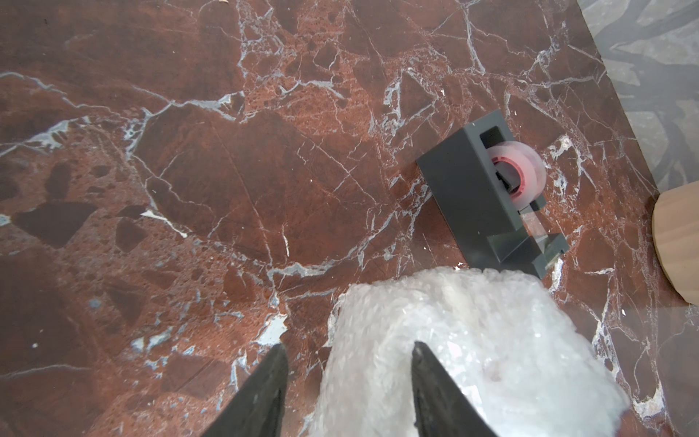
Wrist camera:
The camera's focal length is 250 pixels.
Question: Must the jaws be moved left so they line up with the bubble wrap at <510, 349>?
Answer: no

